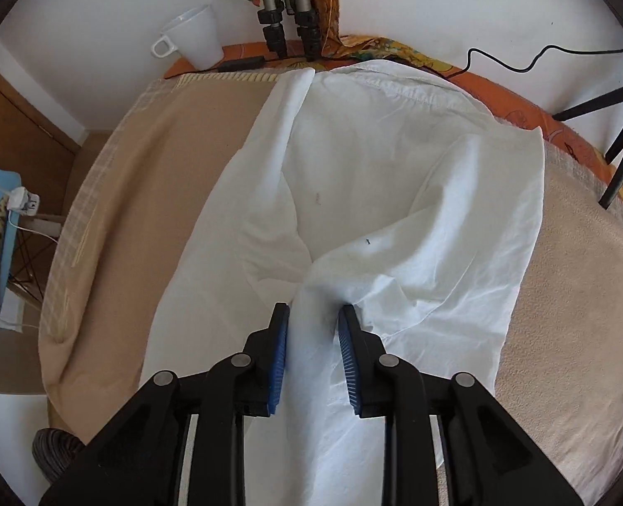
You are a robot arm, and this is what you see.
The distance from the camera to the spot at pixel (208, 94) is 25 centimeters.
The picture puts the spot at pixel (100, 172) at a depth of 28 centimeters.
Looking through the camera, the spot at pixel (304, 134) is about 20 centimeters away.
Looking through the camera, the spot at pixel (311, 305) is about 12 centimeters away.
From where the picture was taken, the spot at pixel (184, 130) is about 24 centimeters away.
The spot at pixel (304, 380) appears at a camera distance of 11 centimeters.
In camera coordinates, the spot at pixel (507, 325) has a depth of 13 centimeters.
